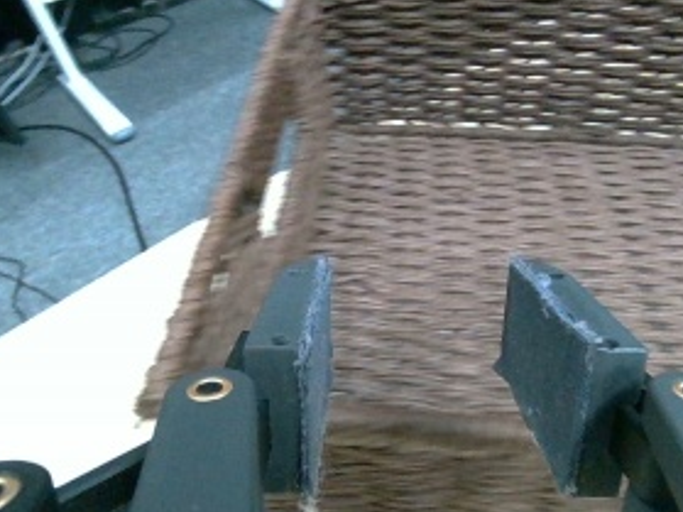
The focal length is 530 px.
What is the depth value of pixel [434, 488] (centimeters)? 18.0
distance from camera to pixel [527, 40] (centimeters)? 31.2
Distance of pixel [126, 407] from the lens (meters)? 0.266
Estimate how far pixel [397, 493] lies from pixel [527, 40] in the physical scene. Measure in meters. 0.264
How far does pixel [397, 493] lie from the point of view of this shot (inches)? 7.4
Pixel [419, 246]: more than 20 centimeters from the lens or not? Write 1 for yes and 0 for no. 1
